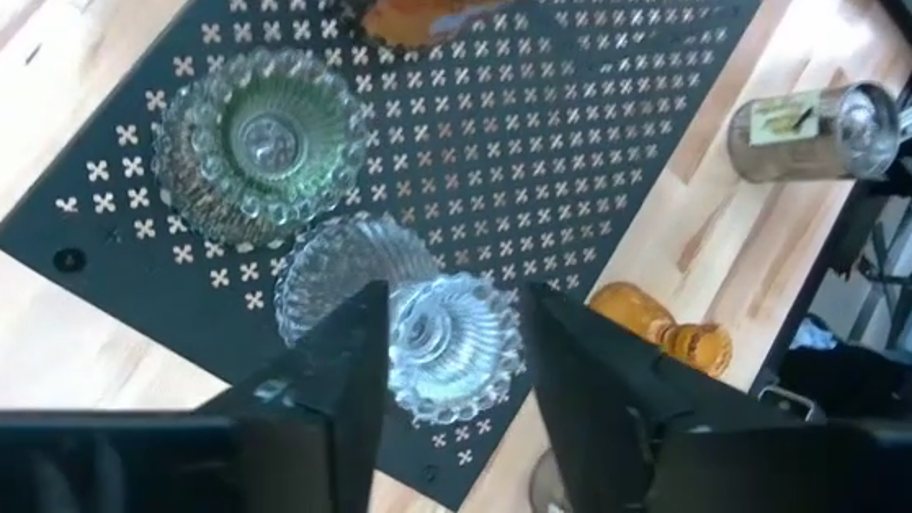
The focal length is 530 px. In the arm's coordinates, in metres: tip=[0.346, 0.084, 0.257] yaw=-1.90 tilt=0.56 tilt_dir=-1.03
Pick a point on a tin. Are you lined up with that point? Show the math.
Tin: at (822, 134)
Spot straight below the gripper: (331, 289)
Offset right in the picture ~ 0.396 m
Offset up in the picture ~ 0.109 m
Picture right, in the arm's axes = (cos(yaw), sin(yaw)) = (cos(-1.90), sin(-1.90)) = (-0.323, -0.946)
Picture up, in the arm's axes = (-sin(yaw), cos(yaw)) = (0.946, -0.323)
Move = offset right * picture right + offset up * picture up = 0.396 * (-0.323, -0.946) + 0.109 * (0.946, -0.323) = (-0.025, -0.410) m
New position = tip + move = (0.346, 0.084) + (-0.025, -0.410) = (0.321, -0.326) m
Distance to move = sqrt((-0.025)**2 + (-0.410)**2) = 0.411 m
Lined up (within 0.02 m)? 0.411 >= 0.02, so no
